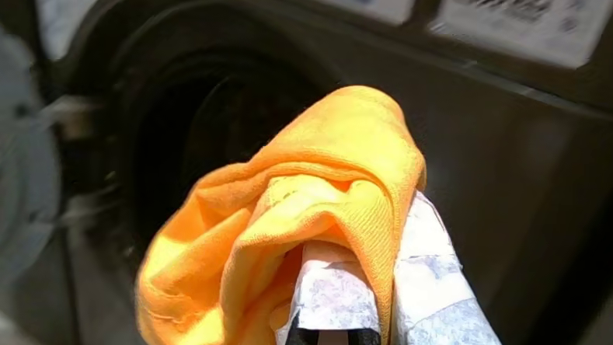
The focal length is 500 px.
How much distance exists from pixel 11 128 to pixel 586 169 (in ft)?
2.083

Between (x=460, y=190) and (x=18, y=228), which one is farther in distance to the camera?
(x=18, y=228)

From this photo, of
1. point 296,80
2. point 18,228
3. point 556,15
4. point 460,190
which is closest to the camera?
point 556,15

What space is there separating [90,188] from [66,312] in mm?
299

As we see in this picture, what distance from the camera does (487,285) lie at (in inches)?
15.33

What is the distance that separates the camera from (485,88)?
12.91 inches

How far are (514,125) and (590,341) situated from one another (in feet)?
0.567

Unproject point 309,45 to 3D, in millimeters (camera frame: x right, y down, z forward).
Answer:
(3, -95, 388)

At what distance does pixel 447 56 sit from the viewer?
33.3 cm

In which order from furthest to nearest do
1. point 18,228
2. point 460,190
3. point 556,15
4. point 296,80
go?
point 18,228
point 296,80
point 460,190
point 556,15

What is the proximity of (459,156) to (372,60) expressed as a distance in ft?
0.303

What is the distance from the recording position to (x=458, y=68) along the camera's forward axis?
0.333m

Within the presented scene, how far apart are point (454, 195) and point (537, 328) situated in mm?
148

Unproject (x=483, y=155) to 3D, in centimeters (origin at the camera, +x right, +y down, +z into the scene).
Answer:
(12.3, -1.2, 34.6)

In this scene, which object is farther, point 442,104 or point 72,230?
point 72,230

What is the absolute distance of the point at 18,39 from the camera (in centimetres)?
64.2

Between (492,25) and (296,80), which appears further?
(296,80)

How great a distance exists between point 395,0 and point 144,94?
0.403 meters

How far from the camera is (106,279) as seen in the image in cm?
77.1

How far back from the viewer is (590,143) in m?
0.317

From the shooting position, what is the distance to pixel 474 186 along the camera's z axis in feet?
1.181

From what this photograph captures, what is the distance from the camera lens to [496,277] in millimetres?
384

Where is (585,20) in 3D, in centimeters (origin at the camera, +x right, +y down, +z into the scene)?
(16.0, -8.7, 28.7)
